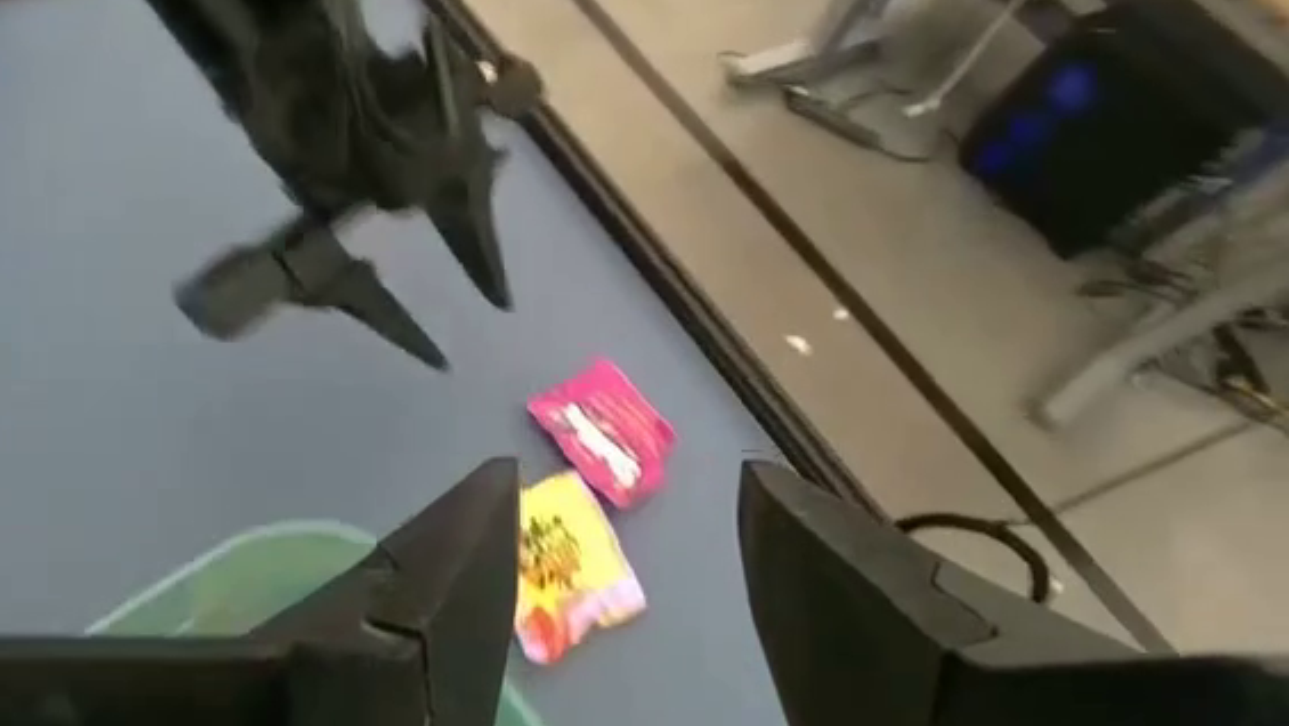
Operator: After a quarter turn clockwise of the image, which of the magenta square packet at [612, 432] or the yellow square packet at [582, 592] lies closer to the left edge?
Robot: The yellow square packet
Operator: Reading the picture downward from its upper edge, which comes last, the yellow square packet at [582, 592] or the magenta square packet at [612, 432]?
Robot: The yellow square packet
